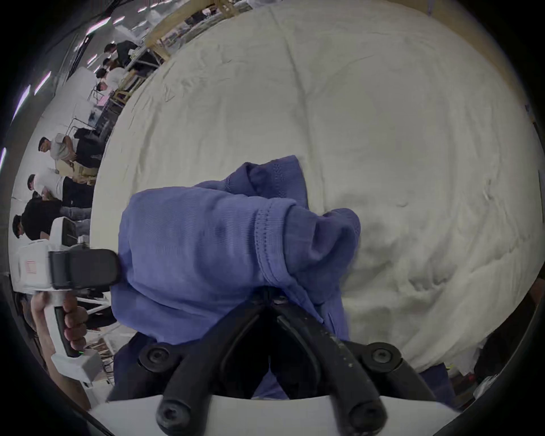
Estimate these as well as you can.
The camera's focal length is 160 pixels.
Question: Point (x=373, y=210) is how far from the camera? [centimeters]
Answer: About 9.4 centimeters

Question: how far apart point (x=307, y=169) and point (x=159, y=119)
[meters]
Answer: About 0.313 meters

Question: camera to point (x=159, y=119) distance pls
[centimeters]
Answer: About 22.3 centimeters

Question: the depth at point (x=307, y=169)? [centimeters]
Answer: About 11.3 centimeters

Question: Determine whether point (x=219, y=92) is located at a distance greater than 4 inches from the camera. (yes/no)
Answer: Yes

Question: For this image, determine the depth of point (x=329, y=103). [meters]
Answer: About 0.110 meters

